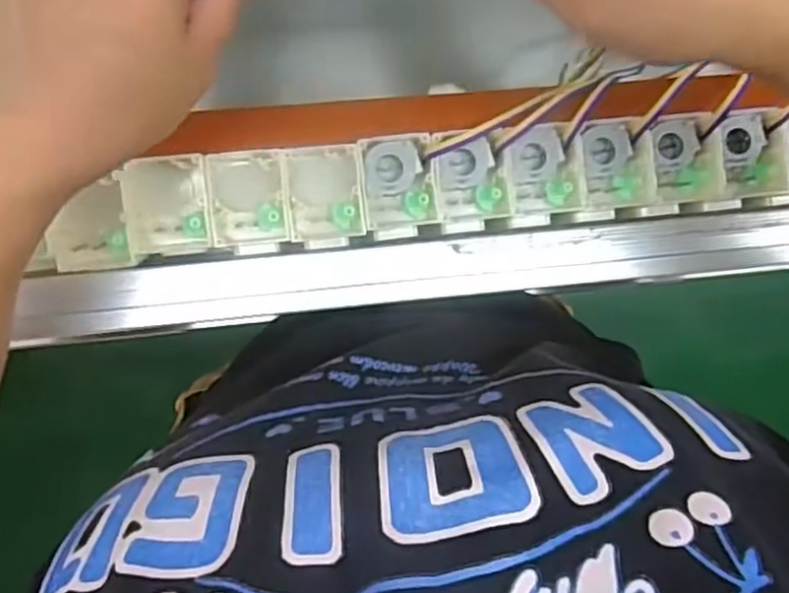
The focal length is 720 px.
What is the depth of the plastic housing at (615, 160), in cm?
35.5
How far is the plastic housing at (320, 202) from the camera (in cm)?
34.8
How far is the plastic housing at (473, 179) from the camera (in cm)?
35.5
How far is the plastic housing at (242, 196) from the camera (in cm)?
34.3
